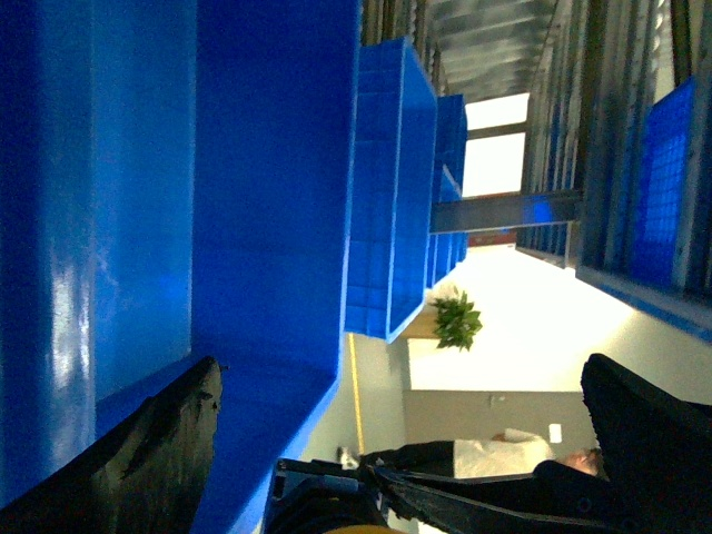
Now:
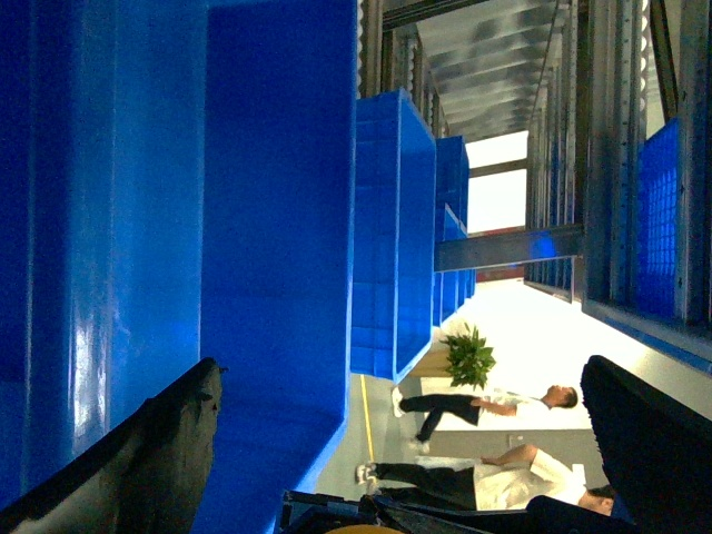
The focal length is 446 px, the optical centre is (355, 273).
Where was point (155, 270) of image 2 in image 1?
[143, 220]
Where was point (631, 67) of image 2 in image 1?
[646, 24]
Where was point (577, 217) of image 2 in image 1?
[577, 183]
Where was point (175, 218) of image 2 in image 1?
[164, 165]
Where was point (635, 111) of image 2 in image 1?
[646, 72]
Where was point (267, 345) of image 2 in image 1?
[260, 301]
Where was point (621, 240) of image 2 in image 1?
[620, 207]
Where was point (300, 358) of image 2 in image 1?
[294, 315]
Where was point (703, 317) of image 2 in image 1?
[701, 285]
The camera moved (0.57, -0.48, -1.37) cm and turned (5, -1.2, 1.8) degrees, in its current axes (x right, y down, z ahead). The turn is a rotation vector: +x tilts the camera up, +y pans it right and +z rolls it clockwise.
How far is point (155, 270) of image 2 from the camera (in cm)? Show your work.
Match in image 1: (143, 220)
Lens distortion: small
Corrected for the turn = (143, 220) rotated by (-5, 1.2, -1.8) degrees = (155, 266)
Parallax in y = 266 − 270 = -4 px, too small to triangulate
Depth ≈ 40.9 cm
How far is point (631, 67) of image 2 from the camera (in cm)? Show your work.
Match in image 1: (646, 24)
Lens distortion: small
Corrected for the turn = (646, 24) rotated by (-5, 1.2, -1.8) degrees = (639, 61)
Parallax in x = 639 − 631 = 8 px, too small to triangulate
Depth ≈ 86.5 cm
